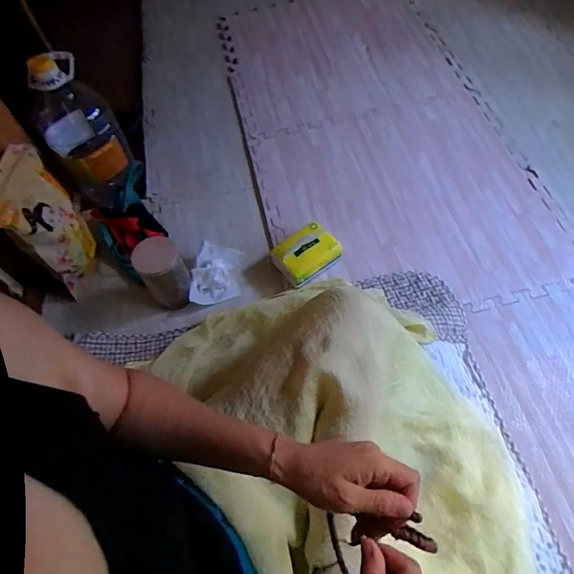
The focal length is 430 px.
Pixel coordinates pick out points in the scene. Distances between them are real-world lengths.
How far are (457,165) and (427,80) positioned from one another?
1.025ft

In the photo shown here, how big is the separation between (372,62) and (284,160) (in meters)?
0.417

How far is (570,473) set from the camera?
680mm

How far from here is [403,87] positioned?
115.9 cm

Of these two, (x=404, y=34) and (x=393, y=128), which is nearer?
(x=393, y=128)

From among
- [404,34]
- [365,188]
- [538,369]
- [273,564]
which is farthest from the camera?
[404,34]

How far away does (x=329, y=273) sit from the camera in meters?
0.894

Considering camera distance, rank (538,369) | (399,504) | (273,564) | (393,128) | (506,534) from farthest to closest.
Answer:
(393,128)
(538,369)
(506,534)
(273,564)
(399,504)

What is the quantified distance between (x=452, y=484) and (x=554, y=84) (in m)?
1.080

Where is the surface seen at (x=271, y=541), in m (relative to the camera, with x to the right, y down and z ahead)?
(-0.018, 0.298, 0.506)

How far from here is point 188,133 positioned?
48.53 inches

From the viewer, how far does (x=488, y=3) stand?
4.485ft

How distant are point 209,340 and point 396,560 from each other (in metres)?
0.539

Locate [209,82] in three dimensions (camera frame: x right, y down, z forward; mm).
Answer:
(-227, -602, 1272)

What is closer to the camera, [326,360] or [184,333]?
[326,360]

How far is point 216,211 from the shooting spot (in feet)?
3.342

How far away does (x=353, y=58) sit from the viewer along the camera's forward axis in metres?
1.223

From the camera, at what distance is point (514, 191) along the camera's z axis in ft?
3.146

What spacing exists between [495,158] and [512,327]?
0.424 m

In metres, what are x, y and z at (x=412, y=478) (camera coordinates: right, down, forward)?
(0.104, 0.159, 0.359)

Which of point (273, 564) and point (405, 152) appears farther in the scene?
point (405, 152)

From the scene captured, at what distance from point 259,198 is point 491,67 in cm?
77.4

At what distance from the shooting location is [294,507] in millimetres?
580
